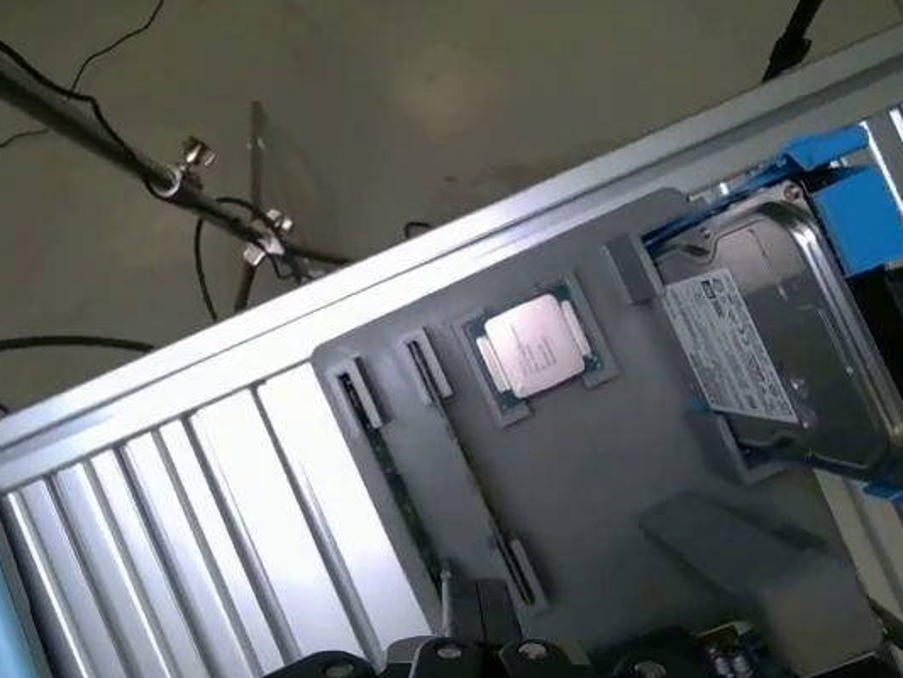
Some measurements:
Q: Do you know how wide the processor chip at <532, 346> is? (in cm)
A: I'd say 4.9 centimetres.
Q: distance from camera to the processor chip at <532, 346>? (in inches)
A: Somewhere near 12.7 inches.
